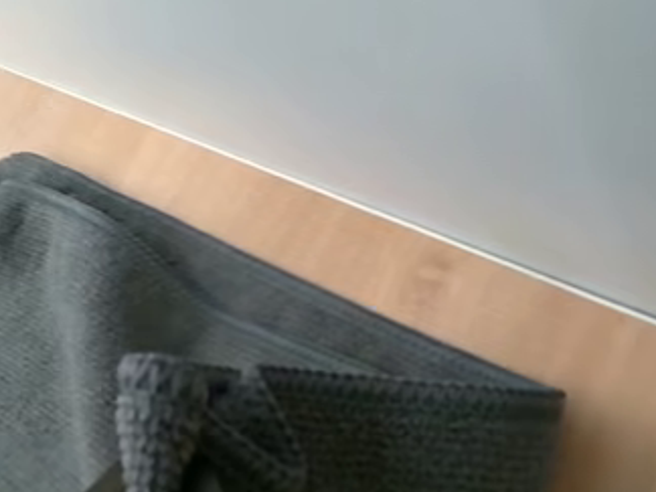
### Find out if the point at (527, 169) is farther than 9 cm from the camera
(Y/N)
Y

